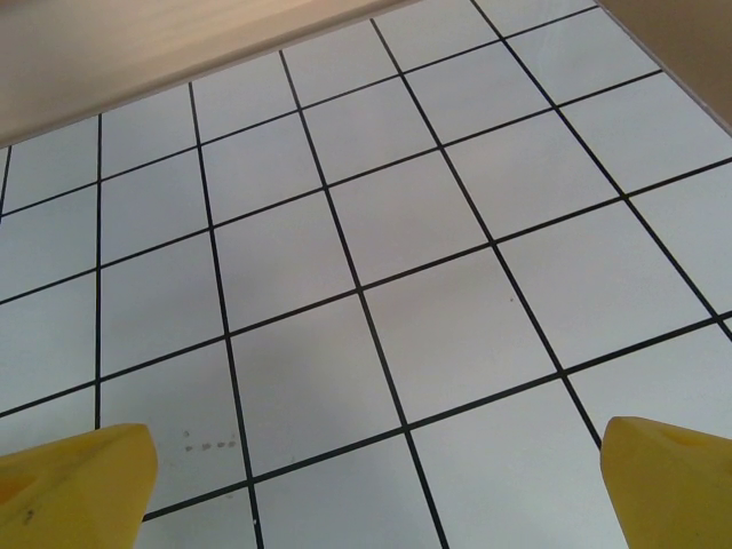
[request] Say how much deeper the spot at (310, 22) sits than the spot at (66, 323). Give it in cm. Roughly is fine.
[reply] 13
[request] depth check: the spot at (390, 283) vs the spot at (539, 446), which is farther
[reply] spot at (390, 283)
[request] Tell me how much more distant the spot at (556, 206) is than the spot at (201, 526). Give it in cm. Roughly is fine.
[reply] 6
